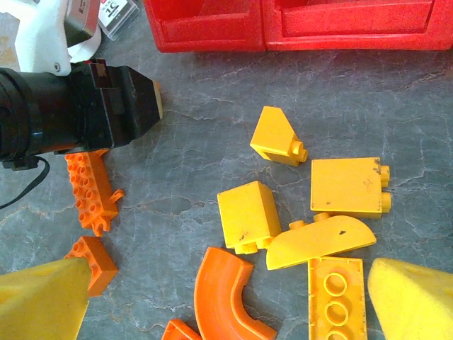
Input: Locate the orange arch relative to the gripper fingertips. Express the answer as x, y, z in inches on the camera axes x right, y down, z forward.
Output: [-0.2, 2.2, 3.8]
